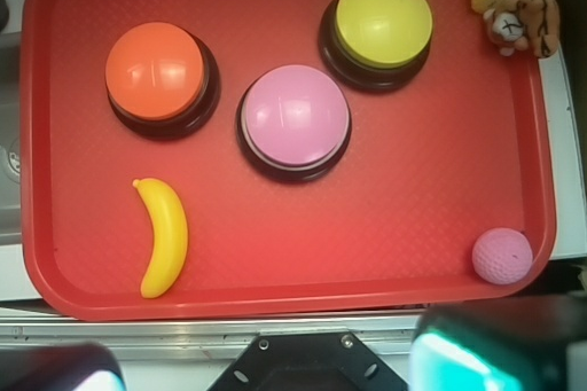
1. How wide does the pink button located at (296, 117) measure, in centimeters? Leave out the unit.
8
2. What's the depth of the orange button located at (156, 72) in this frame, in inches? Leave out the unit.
10
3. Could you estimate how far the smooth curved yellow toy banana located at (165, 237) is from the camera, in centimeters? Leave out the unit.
27
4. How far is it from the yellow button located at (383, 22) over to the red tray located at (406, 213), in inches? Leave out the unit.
6
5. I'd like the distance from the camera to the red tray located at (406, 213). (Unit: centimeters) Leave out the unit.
29
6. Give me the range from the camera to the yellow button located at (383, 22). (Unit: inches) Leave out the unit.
10
